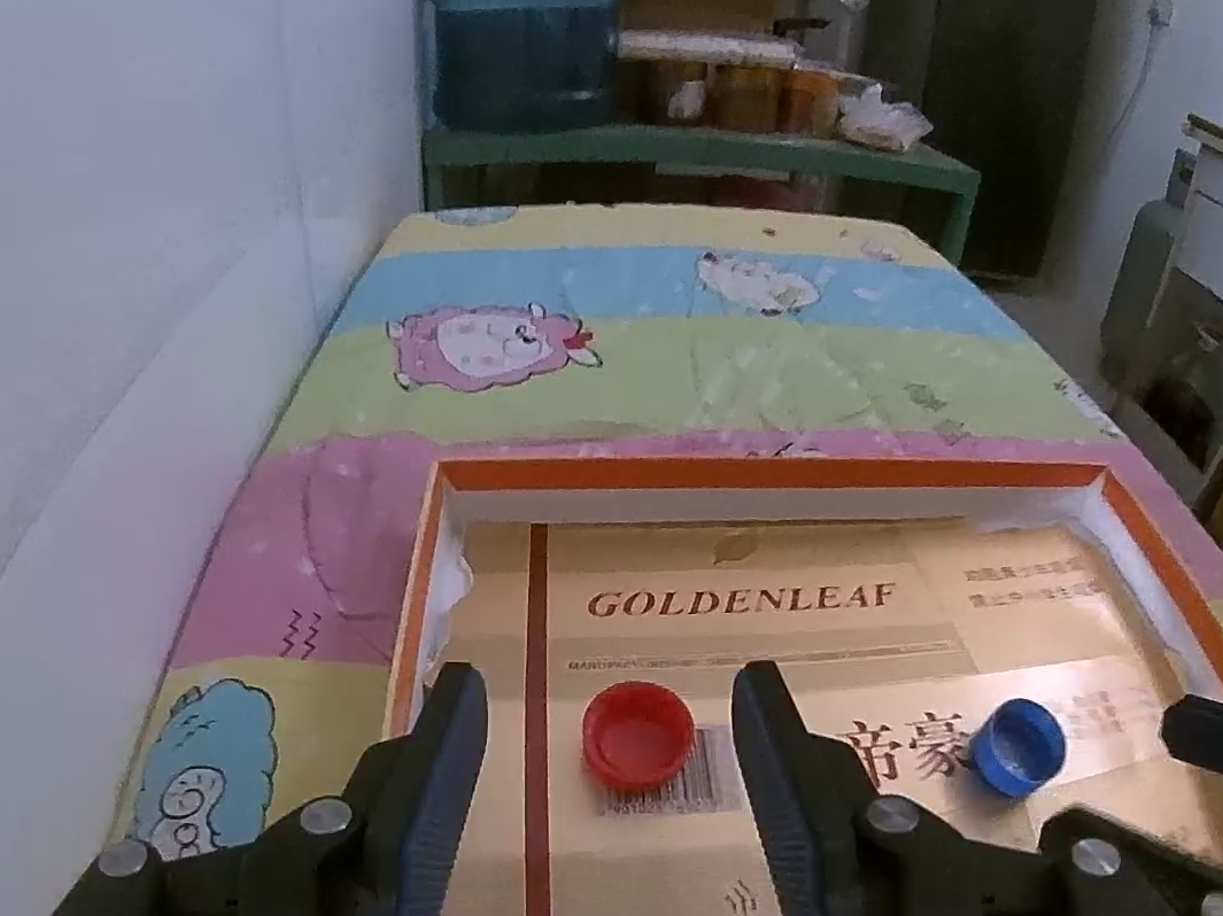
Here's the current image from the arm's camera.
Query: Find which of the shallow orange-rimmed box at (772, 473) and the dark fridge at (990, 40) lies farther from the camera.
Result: The dark fridge
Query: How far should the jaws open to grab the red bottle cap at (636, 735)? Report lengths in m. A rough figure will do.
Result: 0.03 m
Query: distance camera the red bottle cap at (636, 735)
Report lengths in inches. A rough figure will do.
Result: 7 in
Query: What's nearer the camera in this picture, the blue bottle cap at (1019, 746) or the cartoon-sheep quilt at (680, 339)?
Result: The blue bottle cap
